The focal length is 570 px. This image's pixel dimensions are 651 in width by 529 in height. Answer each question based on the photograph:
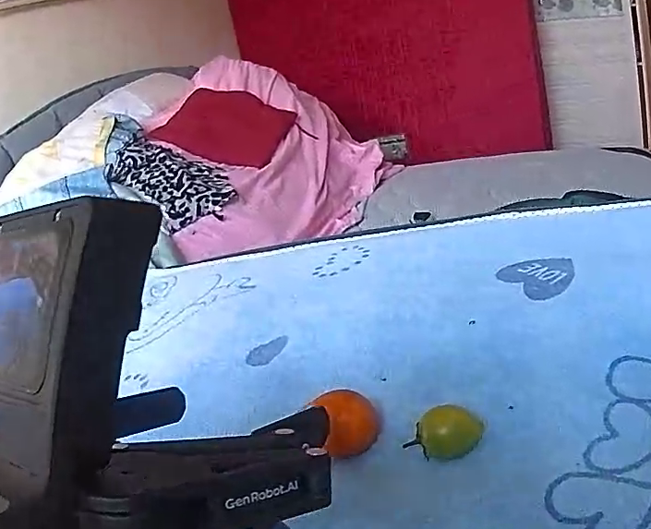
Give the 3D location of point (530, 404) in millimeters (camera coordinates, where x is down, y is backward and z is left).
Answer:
(75, -284, -109)

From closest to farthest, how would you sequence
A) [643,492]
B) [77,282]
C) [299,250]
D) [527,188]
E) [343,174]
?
[77,282] < [643,492] < [299,250] < [527,188] < [343,174]

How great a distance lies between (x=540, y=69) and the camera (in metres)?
2.82

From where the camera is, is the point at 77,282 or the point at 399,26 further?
the point at 399,26

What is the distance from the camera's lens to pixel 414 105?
121.52 inches

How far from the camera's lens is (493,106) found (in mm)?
2918

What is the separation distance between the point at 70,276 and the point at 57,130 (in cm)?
214.0

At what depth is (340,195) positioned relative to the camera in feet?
6.62

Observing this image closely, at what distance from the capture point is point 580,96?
9.791ft

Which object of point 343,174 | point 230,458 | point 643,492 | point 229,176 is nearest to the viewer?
point 230,458

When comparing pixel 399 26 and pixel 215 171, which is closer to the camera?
pixel 215 171

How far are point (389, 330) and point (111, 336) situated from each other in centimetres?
27.3

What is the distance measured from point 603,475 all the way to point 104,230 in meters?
0.23

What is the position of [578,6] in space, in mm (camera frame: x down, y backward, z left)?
(-1585, -2858, -1340)

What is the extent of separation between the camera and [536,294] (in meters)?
0.39

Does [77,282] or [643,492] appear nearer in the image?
[77,282]

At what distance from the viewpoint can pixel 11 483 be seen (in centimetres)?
12.6

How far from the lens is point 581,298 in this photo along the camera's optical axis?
36.4 cm

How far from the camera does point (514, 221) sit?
1.809ft

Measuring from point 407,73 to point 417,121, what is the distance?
28.4cm

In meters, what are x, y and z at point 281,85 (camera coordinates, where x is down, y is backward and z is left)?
(-0.726, -2.241, 0.207)

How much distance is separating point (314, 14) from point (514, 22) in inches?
45.37

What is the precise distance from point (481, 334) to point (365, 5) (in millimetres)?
3065
